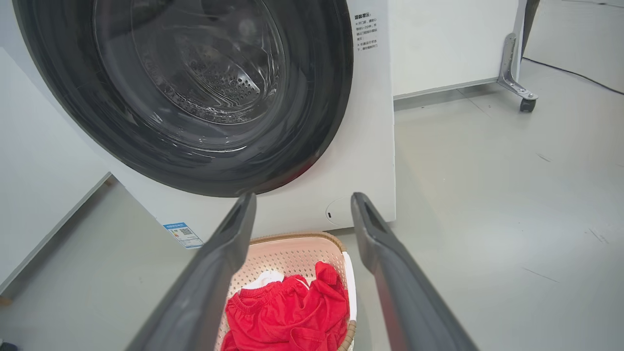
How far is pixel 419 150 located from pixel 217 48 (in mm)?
699

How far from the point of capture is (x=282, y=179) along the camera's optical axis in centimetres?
44.5

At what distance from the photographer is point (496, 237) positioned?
20.81 inches

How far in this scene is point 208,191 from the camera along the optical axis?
0.477m

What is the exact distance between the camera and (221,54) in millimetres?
391

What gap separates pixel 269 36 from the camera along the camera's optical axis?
0.343m

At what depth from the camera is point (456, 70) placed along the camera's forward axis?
2.988ft

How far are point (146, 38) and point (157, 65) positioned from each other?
42mm

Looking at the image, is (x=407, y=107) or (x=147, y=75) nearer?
(x=147, y=75)

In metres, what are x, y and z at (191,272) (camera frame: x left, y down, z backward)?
(0.035, 0.022, -0.067)

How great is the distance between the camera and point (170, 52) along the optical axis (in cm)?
38.8

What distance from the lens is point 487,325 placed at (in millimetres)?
411

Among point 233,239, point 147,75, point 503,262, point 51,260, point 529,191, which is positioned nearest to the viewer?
point 233,239

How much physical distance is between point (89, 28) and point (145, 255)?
65.6cm

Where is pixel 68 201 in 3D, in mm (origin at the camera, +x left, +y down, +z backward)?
(1055, 29, -982)

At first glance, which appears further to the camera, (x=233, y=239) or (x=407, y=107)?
(x=407, y=107)

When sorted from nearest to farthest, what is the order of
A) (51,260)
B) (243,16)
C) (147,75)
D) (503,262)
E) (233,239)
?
(233,239), (243,16), (147,75), (503,262), (51,260)

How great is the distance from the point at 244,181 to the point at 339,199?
202 millimetres

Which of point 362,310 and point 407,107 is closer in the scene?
point 362,310

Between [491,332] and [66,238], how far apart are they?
148.1cm

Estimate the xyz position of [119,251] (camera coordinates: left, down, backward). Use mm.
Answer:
(675, 198, -809)

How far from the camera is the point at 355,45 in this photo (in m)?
0.323

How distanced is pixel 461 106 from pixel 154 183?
1.129m
